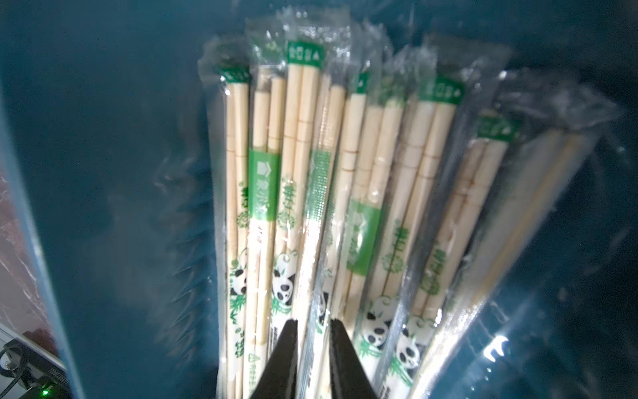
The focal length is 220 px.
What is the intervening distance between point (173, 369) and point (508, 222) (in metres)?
0.170

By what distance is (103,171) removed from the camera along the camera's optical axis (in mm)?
60

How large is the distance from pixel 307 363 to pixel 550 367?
0.095 m

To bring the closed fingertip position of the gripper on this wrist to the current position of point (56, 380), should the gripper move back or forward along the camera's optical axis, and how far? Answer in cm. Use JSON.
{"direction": "forward", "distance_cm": 17.9}

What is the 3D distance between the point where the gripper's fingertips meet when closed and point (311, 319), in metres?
0.007

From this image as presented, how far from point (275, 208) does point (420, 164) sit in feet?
0.179

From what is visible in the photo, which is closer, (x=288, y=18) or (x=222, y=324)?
(x=288, y=18)

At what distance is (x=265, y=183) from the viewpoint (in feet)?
0.284

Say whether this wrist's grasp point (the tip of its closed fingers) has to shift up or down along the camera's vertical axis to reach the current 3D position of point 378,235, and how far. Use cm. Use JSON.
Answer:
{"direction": "up", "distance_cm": 3.9}

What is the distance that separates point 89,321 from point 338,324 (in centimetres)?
8.4

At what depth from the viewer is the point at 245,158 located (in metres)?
0.087

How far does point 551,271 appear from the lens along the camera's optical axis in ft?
0.249

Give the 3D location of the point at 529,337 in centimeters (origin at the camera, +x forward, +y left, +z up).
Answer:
(8.3, -8.1, -4.8)

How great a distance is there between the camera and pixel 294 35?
70 millimetres

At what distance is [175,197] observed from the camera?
8.6 centimetres

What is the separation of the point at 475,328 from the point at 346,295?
0.183 feet

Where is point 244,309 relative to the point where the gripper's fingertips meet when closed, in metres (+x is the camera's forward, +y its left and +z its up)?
(0.017, 0.035, 0.000)

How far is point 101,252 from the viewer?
0.222 ft

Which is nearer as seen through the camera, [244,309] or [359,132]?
[359,132]

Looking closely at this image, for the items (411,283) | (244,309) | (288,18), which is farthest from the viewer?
(244,309)

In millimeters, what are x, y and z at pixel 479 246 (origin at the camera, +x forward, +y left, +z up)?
(78, -58, -15)

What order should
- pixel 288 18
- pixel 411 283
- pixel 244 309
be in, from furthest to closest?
pixel 244 309
pixel 411 283
pixel 288 18

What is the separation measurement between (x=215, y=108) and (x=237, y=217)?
41 mm

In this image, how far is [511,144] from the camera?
6.8 cm

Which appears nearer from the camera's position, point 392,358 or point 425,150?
point 425,150

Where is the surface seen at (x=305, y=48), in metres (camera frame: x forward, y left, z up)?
(0.068, 0.002, 0.043)

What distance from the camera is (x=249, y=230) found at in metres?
0.096
